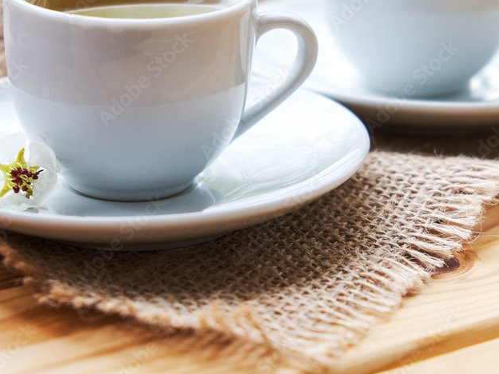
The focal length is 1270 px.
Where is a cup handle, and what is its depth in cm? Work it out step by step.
Pixel: (295, 69)
Edges: (236, 137), (300, 19)
Span in the image = √((300 − 236)² + (137 − 19)²) = 134 px
Actual span ≈ 4.3 cm
Distance from the camera = focal length × actual span ÷ span in the image = 1270 × 4.3 ÷ 134 = 40.8 cm
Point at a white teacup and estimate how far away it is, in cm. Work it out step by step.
Pixel: (139, 70)
Edges: (7, 63), (307, 75)
Span in the image = √((307 − 7)² + (75 − 63)²) = 300 px
Actual span ≈ 8.8 cm
Distance from the camera = focal length × actual span ÷ span in the image = 1270 × 8.8 ÷ 300 = 37.3 cm
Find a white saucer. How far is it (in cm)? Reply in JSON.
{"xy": [492, 93], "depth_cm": 48.6}
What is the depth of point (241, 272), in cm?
36.6
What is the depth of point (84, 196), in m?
0.390
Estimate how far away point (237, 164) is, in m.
0.412
